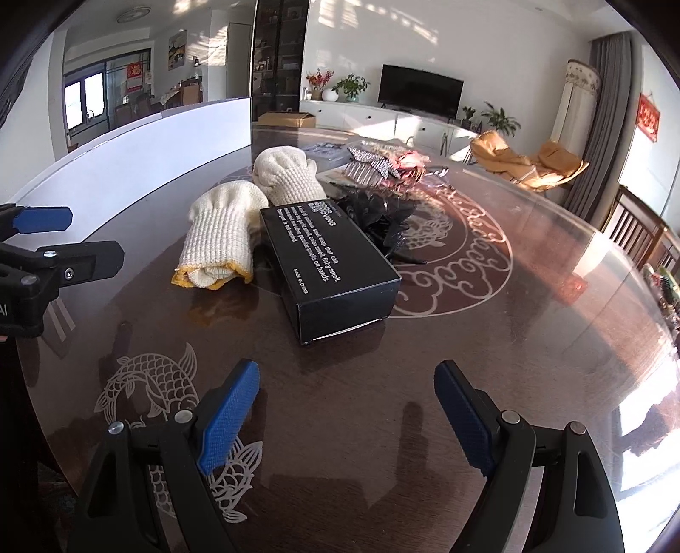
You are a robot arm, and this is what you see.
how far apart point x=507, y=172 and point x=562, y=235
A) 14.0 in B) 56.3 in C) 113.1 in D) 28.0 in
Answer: B
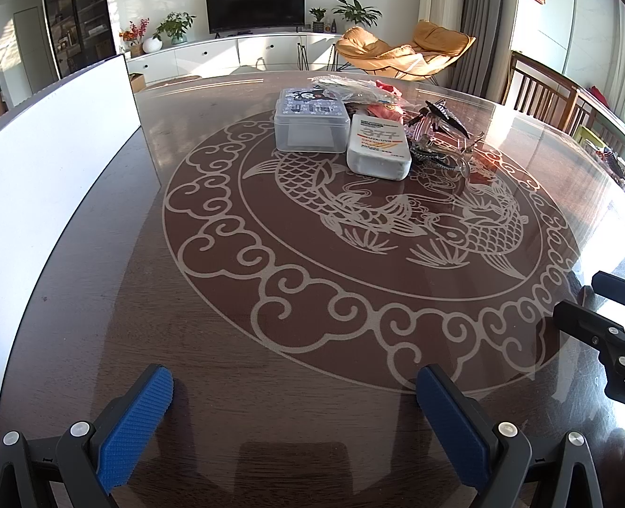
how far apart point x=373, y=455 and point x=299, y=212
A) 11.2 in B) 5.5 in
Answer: B
